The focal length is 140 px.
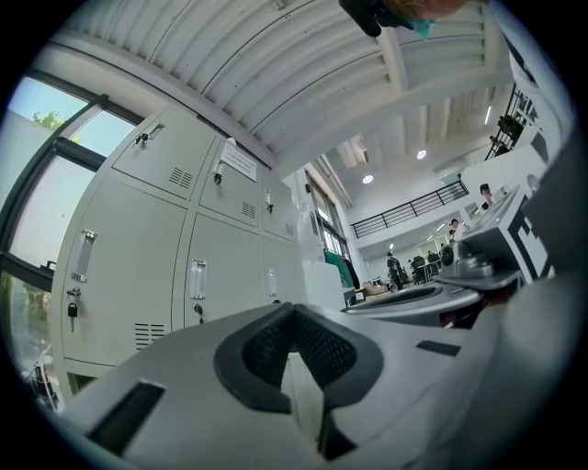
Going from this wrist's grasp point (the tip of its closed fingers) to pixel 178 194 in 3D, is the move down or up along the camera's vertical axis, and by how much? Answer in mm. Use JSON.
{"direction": "up", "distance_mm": 168}

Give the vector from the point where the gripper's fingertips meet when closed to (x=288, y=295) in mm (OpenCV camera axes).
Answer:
(-22, 233, 487)

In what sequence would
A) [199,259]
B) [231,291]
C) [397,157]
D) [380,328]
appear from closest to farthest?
[380,328] → [199,259] → [231,291] → [397,157]

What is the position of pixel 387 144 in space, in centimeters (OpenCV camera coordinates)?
(356.3, -328.8, 408.6)

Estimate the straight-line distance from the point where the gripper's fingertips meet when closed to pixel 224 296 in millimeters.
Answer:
357

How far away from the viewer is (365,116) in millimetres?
1100

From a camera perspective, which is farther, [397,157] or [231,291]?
[397,157]

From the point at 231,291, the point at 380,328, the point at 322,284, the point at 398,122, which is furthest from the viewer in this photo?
the point at 398,122

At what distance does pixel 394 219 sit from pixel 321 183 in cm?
374.2

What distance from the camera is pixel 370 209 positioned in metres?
6.026

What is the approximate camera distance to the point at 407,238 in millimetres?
5083

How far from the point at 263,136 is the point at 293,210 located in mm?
1300

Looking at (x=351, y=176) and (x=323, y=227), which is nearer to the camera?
(x=323, y=227)

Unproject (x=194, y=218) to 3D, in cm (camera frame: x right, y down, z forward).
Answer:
(-29.5, -4.0, 36.9)

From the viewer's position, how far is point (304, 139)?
155.4cm

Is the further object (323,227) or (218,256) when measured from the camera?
(323,227)

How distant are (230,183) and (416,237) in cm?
714.1

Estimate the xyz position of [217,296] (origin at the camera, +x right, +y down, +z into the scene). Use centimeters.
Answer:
(-21.3, 18.3, 34.9)

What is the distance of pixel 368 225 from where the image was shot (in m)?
6.075

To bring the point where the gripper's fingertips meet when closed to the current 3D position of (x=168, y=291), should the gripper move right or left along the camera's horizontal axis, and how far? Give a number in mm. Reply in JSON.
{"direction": "left", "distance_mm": 300}

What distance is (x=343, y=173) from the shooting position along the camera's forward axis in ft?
17.497

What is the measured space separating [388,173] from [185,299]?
770.1 centimetres

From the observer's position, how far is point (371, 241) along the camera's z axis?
5823 mm

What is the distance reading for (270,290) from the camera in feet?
1.706

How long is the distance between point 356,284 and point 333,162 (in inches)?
173.21

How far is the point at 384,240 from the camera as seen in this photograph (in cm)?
547.2

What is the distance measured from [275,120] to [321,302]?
1.874 metres
